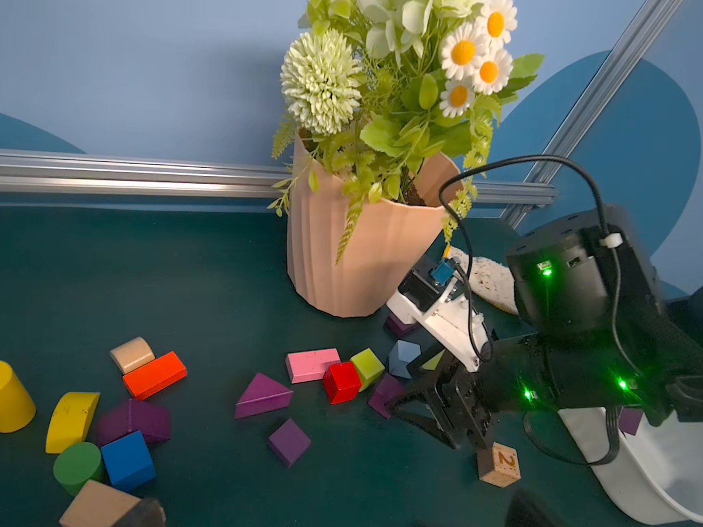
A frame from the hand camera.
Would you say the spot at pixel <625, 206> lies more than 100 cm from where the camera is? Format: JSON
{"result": false}
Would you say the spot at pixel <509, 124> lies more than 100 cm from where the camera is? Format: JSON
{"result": false}
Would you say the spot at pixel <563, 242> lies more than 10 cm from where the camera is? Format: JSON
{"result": true}
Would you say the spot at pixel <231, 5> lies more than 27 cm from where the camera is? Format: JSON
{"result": true}
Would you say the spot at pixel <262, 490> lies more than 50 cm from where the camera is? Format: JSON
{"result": false}
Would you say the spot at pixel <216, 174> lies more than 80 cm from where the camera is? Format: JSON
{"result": false}
